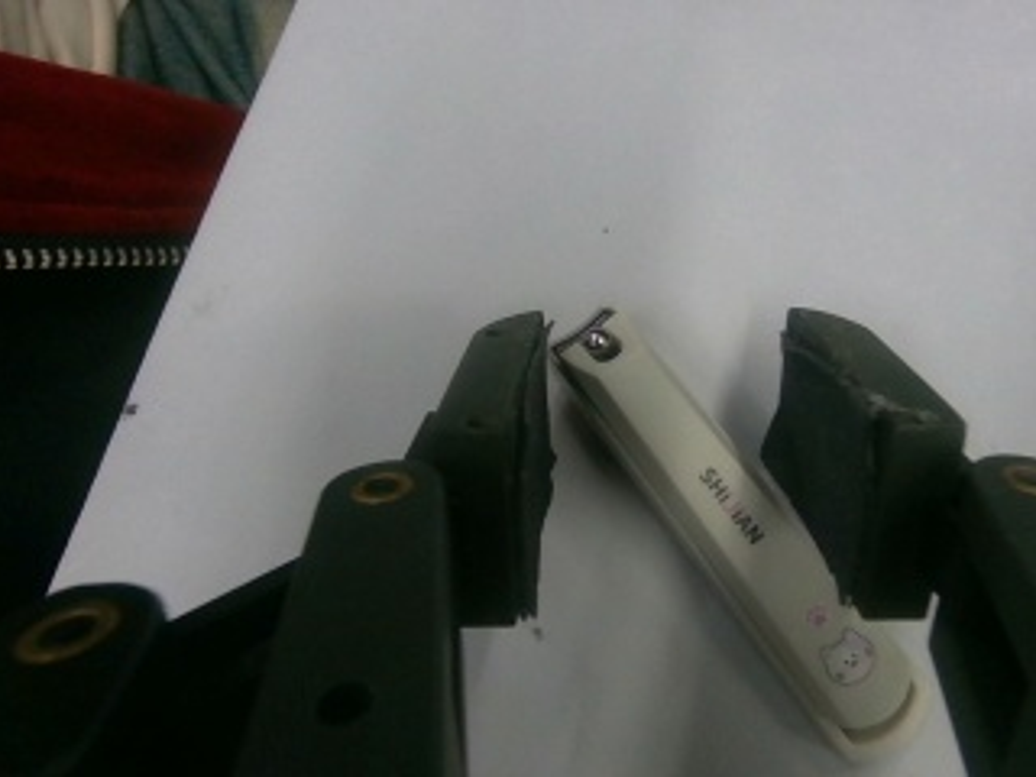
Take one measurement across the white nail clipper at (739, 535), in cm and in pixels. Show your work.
Real size ~ 1.3 cm
Opposite edges: (702, 565), (784, 501)
Size in the image = sqrt((784 - 702)**2 + (565 - 501)**2) = 104 px
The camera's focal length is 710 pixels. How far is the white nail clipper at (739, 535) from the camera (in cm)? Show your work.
Distance from the camera = focal length * real size / size in the image = 710 * 1.3 / 104 = 8.9 cm
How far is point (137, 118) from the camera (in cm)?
16.2
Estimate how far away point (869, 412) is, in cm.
7.0
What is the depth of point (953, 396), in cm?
10.7
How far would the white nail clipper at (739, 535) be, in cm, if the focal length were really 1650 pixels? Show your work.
Distance from the camera = focal length * real size / size in the image = 1650 * 1.3 / 104 = 20.6 cm
